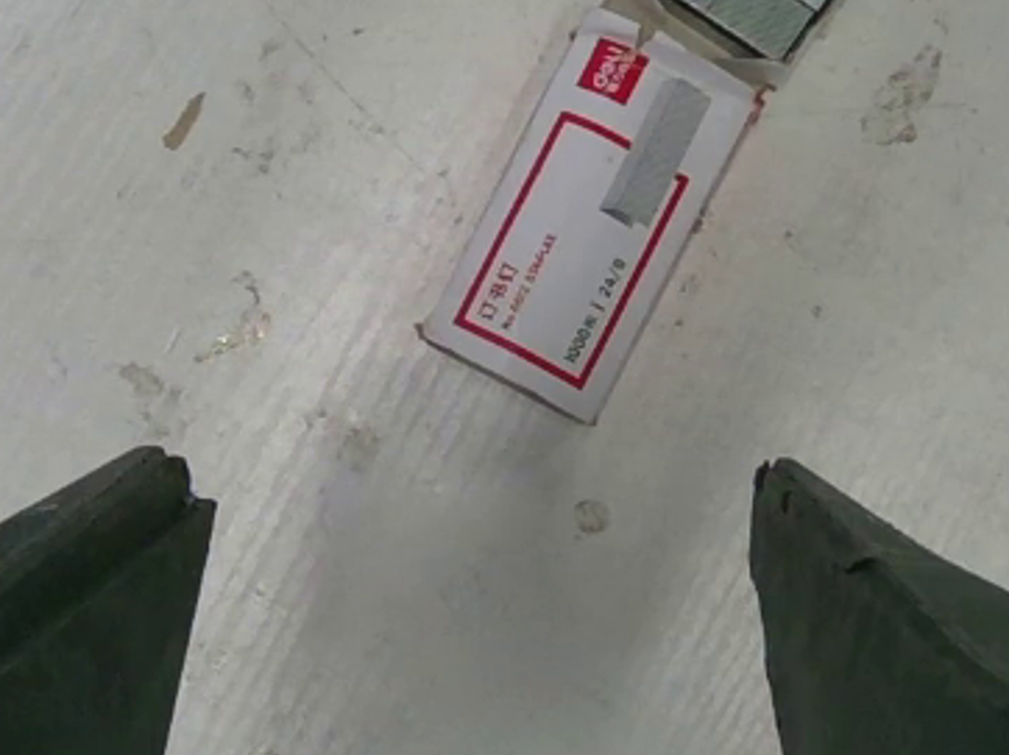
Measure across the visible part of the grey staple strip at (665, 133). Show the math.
True span ≈ 2.7 cm
Edge pixels: (622, 222), (689, 84)
Span in pixels = √((689 - 622)² + (222 - 84)²) = 153 px
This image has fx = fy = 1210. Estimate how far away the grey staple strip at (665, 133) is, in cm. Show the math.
Distance = focal length · true span / span in pixels = 1210 · 2.7 / 153 = 21.4 cm
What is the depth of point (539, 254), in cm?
21.0
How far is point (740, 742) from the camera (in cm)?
22.7
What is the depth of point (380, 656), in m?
0.229
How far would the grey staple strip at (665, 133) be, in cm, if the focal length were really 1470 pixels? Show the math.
Distance = focal length · true span / span in pixels = 1470 · 2.7 / 153 = 25.9 cm
